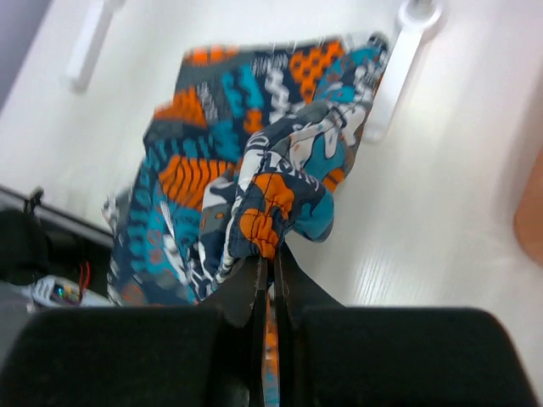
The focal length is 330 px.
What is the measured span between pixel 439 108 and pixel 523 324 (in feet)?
0.939

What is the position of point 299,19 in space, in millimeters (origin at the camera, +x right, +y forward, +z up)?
(39, 522, 296)

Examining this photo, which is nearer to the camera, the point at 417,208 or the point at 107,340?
the point at 107,340

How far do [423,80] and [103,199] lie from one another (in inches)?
20.22

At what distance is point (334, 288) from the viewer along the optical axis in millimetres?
430

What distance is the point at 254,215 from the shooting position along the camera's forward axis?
12.9 cm

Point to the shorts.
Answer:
[221,195]

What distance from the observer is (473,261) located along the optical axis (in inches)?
15.87

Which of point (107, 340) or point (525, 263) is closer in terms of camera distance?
point (107, 340)

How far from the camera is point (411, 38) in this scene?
44.6 centimetres

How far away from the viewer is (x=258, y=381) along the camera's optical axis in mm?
65

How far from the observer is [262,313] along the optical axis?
0.077 meters

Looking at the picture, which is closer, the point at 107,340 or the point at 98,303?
the point at 107,340

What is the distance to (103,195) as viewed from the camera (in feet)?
1.743

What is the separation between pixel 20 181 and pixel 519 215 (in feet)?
2.469

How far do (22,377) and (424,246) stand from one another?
44.4 cm

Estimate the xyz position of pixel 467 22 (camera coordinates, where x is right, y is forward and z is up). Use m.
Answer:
(0.273, 0.464, 0.261)

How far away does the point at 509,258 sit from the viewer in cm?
39.5
